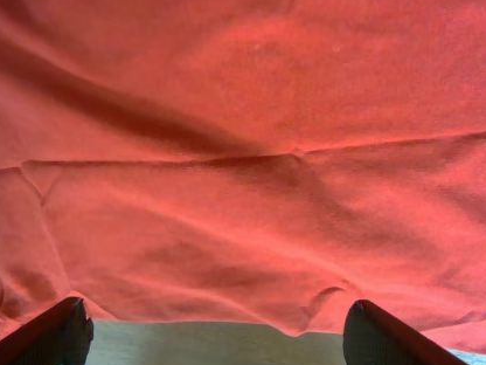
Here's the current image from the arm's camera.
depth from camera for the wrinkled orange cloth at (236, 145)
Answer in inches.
7.8 inches from the camera.
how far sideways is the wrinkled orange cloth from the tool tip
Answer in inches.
Looks like 0.4 inches to the right.
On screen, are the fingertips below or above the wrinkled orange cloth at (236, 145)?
The fingertips appear below the wrinkled orange cloth at (236, 145) in the photo.
